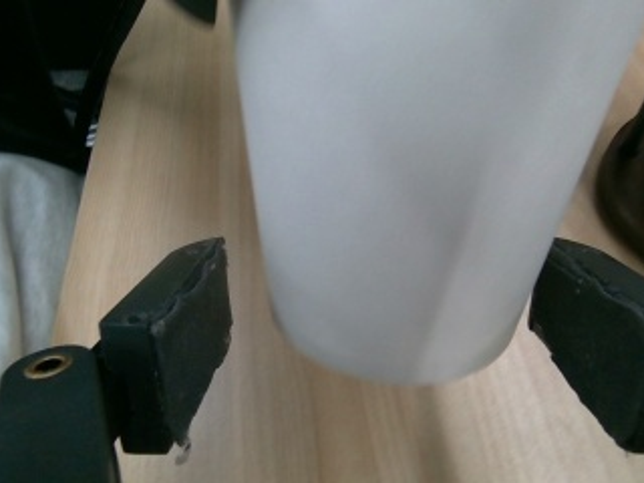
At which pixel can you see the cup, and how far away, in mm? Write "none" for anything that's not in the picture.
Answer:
[413, 182], 57mm
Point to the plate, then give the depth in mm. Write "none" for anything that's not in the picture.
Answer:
none
